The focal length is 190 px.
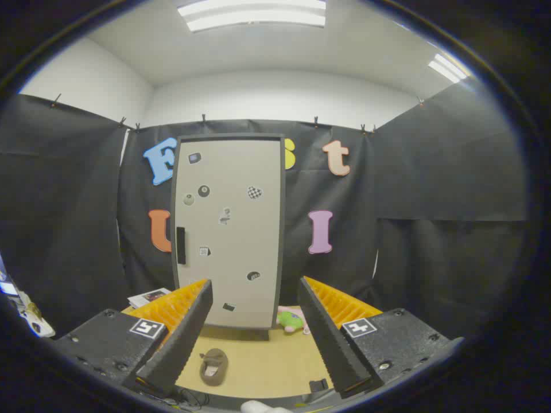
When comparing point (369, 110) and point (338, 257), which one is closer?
point (338, 257)

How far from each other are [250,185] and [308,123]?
907 millimetres

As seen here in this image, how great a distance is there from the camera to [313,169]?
3.761 ft

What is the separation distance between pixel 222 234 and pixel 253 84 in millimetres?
1807

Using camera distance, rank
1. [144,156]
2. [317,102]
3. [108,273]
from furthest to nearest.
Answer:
[317,102] → [144,156] → [108,273]

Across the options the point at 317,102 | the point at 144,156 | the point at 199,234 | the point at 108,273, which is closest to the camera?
the point at 199,234

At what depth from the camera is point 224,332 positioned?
648 millimetres

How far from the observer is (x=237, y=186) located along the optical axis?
0.594 meters

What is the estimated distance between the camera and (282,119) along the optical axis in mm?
1220

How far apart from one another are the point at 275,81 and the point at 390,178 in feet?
5.155

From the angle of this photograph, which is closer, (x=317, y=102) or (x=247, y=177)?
(x=247, y=177)

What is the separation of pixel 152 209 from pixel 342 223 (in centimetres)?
124.3

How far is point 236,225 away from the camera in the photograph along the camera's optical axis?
58.7cm

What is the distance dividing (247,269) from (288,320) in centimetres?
40.4

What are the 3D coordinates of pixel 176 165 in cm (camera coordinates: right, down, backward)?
(-35.2, -17.3, -58.3)

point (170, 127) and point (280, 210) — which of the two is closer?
point (280, 210)

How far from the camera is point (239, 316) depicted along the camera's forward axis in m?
0.572

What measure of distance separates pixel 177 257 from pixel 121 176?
3.144ft

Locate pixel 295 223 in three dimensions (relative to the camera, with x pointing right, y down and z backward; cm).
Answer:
(12.5, 12.1, -111.5)

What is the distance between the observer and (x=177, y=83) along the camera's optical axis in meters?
1.461

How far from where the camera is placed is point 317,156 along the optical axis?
3.795 ft

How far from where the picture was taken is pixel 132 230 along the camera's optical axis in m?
0.952

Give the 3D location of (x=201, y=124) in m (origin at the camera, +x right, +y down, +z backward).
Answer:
(-0.503, -0.670, -1.107)
